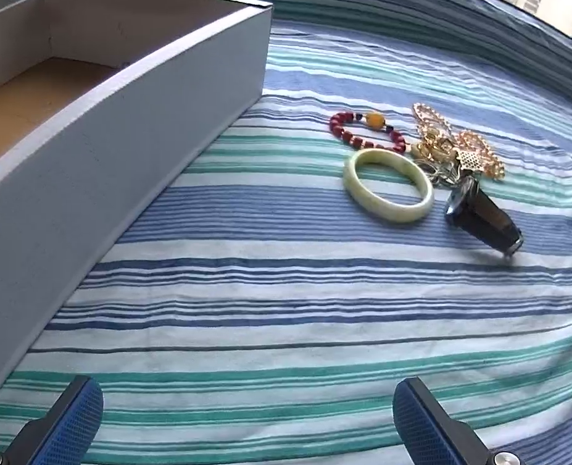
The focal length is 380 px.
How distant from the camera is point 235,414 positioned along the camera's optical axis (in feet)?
0.572

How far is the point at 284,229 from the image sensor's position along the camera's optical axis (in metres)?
0.262

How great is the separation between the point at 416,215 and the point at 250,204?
0.419 ft

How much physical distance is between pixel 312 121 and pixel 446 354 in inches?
9.47

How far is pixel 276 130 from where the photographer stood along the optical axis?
337 millimetres

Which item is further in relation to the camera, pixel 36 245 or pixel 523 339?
pixel 523 339

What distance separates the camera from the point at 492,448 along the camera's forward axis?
0.584 ft

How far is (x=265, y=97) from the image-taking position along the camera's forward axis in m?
0.373

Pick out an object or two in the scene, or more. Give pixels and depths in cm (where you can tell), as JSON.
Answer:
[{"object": "red bead bracelet", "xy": [366, 130]}, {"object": "pale green bangle", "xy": [389, 186]}, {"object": "bedcover", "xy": [280, 312], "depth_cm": 21.9}]

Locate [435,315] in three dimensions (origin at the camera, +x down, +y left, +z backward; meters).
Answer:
(0.053, -0.100, -0.235)

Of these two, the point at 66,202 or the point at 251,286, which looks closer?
the point at 66,202

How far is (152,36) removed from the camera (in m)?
0.345

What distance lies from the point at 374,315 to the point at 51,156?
7.86 inches

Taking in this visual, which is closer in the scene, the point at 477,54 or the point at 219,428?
the point at 219,428

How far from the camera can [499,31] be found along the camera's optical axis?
602mm

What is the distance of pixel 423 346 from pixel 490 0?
0.789 m

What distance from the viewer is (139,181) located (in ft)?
0.756

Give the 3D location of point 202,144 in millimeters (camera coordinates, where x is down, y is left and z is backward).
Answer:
(-72, 66, -295)
